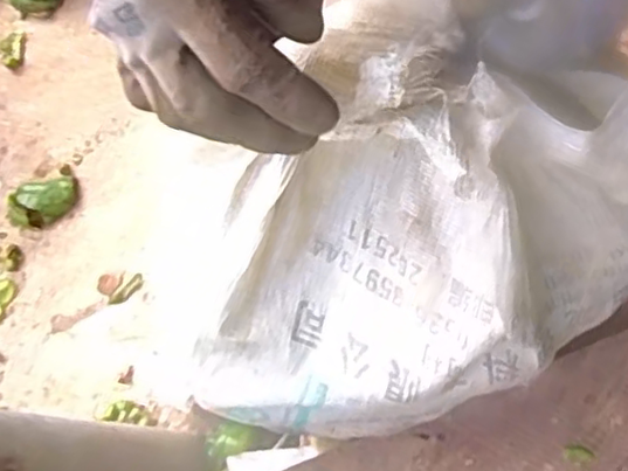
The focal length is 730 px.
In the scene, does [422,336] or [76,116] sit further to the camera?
[76,116]

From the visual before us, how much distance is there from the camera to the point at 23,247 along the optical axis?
3.816 ft

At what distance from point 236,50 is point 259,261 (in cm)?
21.7

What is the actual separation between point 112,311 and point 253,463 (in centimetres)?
32.0

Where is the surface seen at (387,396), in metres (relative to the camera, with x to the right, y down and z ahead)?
(0.051, 0.104, 0.499)

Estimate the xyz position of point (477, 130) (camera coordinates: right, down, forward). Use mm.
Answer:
(80, -51, 348)

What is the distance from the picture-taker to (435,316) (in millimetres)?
472

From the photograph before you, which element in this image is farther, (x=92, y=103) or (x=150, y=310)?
(x=92, y=103)

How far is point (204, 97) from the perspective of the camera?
11.36 inches

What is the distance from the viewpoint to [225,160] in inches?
45.78

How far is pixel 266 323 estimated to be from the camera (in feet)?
1.667

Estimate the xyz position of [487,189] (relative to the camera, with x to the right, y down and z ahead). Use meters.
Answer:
(0.091, -0.024, 0.374)

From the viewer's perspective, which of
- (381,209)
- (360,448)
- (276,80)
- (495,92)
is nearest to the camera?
(276,80)

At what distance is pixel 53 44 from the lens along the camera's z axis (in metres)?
1.284

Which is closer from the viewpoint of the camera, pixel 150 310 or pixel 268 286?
pixel 268 286

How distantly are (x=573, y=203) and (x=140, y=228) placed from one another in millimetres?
834

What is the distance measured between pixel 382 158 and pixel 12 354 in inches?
31.95

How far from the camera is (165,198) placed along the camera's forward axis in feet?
3.793

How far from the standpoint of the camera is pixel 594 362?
65.1 centimetres

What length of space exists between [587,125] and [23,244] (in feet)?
3.239

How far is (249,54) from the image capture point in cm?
27.0

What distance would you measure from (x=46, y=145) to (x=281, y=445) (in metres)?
0.605

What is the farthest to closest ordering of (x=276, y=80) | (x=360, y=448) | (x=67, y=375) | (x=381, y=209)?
(x=67, y=375), (x=360, y=448), (x=381, y=209), (x=276, y=80)
